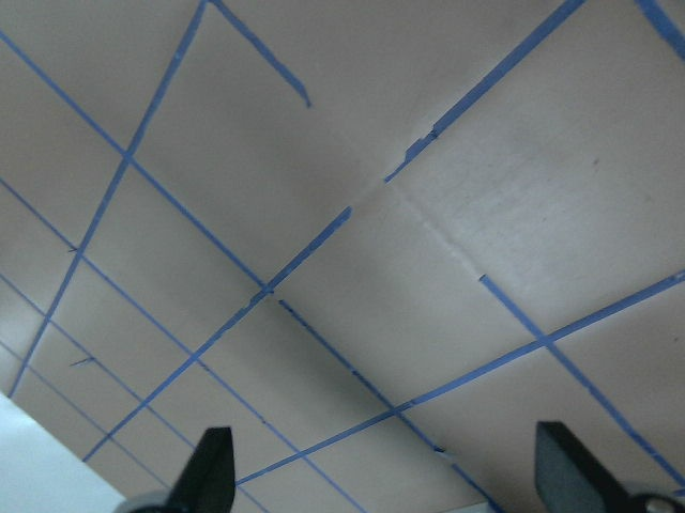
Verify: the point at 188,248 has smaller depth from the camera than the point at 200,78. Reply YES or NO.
NO
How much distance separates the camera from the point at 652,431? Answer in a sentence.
The camera depth at the point at 652,431 is 0.531 m.
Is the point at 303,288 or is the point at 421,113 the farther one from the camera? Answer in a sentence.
Between the point at 303,288 and the point at 421,113, the object deeper in the scene is the point at 303,288.
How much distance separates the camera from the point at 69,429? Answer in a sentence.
The estimated depth of the point at 69,429 from the camera is 1.166 m.
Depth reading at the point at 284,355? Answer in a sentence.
The z-distance from the camera to the point at 284,355 is 0.708 m.
